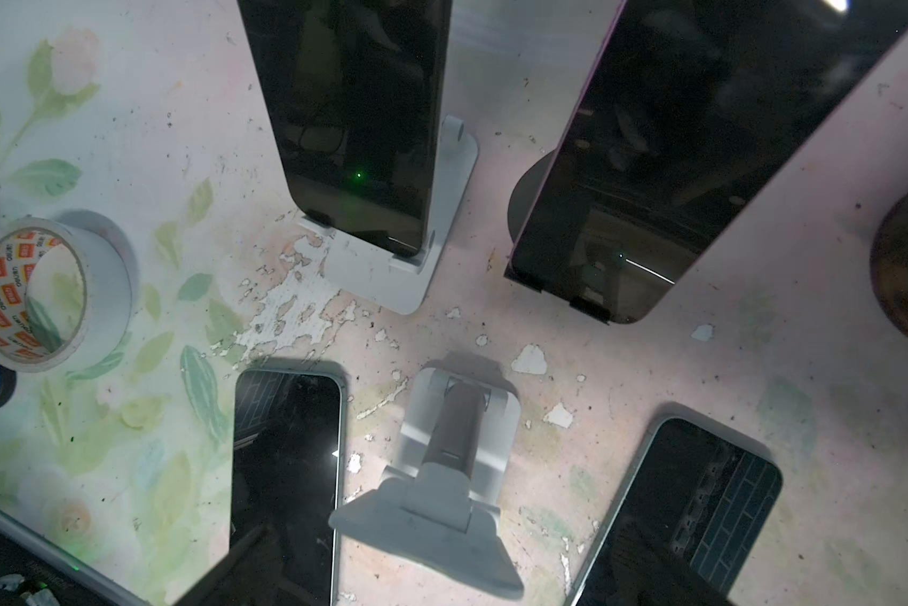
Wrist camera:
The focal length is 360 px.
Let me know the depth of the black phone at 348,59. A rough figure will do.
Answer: 12 centimeters
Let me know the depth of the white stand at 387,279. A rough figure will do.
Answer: 22 centimeters
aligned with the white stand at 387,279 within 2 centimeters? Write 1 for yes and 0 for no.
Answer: 0
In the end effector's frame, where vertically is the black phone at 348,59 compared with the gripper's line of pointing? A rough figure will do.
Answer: up by 11 centimeters
